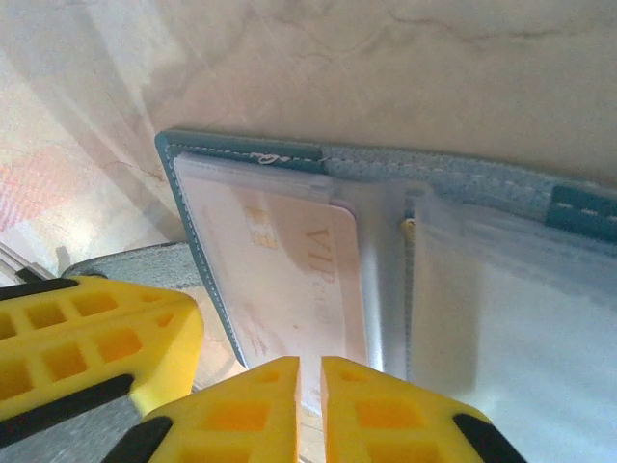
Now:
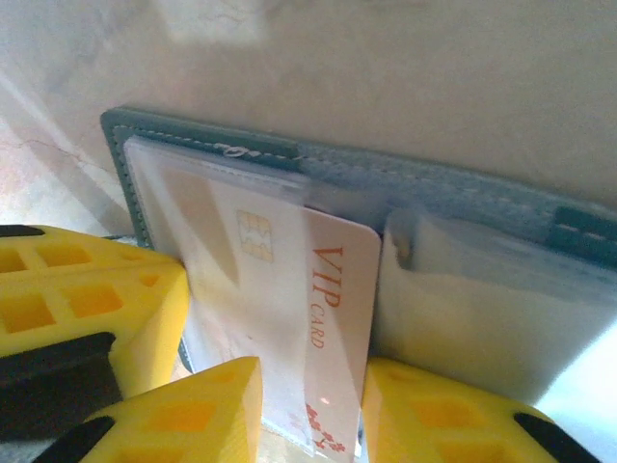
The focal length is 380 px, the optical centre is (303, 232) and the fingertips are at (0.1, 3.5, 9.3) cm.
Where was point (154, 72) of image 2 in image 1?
[241, 103]
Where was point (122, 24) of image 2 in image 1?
[214, 62]
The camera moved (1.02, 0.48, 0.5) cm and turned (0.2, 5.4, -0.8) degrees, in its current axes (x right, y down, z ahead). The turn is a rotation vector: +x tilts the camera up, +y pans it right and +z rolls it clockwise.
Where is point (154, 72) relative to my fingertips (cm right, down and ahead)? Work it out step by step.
Same point in image 1: (241, 103)
Lens distortion: small
With the camera's turn undone = (241, 103) rotated by (-0.2, -5.4, 0.8) degrees = (205, 101)
Disparity in x = 205 - 154 = 51 px
Pixels from centre = 205 - 303 = -98 px
Depth = (focal length × move right - pixels from centre × move ahead) / disparity = (380 × 1.02 - (-98) × 0.5) / 51 = (387.6 - (-49)) / 51 = 436.6 / 51 = 8.6 cm
Right of the camera = (x - centre x) × depth / focal length = (154 - 303) × 8.6 / 380 = -3.4 cm
Down from the camera = (y - centre y) × depth / focal length = (72 - 232) × 8.6 / 380 = -3.6 cm
Offset = (right, down, depth) - fingertips = (-3.4, -3.6, 8.6) - (0.1, 3.5, 9.3) = (-3.5, -7.1, -0.7) cm
If I closed now, would that point be between the fingertips? no
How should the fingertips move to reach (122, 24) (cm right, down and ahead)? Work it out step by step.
Same point in image 1: (214, 62)
Lens distortion: small
With the camera's turn undone = (214, 62) rotated by (-0.2, -5.4, 0.8) degrees = (178, 58)
Disparity in x = 178 - 122 = 56 px
Pixels from centre = 178 - 303 = -125 px
Depth = (focal length × move right - pixels from centre × move ahead) / disparity = (380 × 1.02 - (-125) × 0.5) / 56 = (387.6 - (-62.5)) / 56 = 450.1 / 56 = 8.0 cm
Right of the camera = (x - centre x) × depth / focal length = (122 - 303) × 8.0 / 380 = -3.8 cm
Down from the camera = (y - centre y) × depth / focal length = (24 - 232) × 8.0 / 380 = -4.4 cm
Offset = (right, down, depth) - fingertips = (-3.8, -4.4, 8.0) - (0.1, 3.5, 9.3) = (-3.9, -7.9, -1.3) cm
If I closed now, would that point be between the fingertips? no
